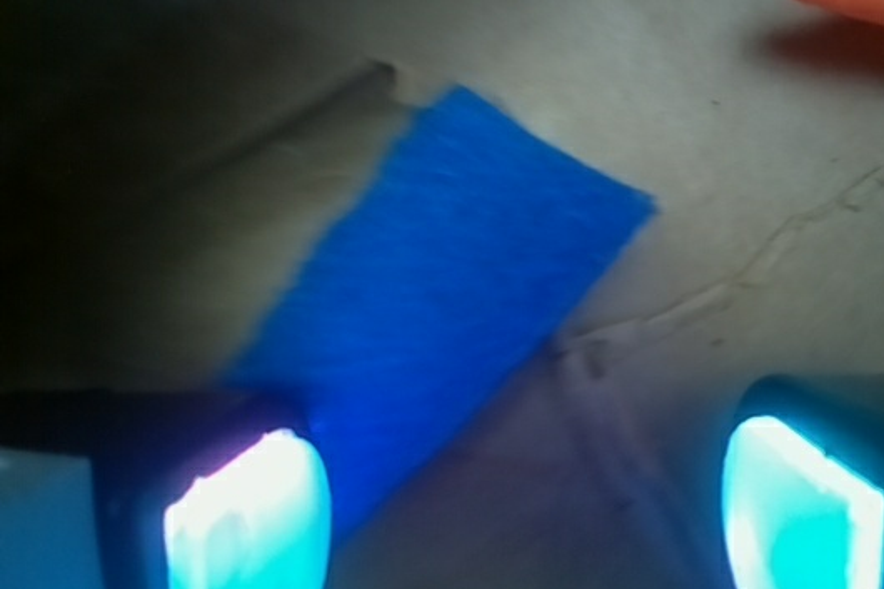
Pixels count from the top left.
Not the length, the width: how wide is the blue sponge at [484, 231]?
A: 52 mm
B: 28 mm
B

Longest side of the blue sponge at [484, 231] — how long?
A: 23 mm
B: 47 mm
C: 33 mm
B

Along the viewing direction, how far away is the blue sponge at [484, 231]?
A: 68 mm
B: 32 mm
C: 15 mm
A

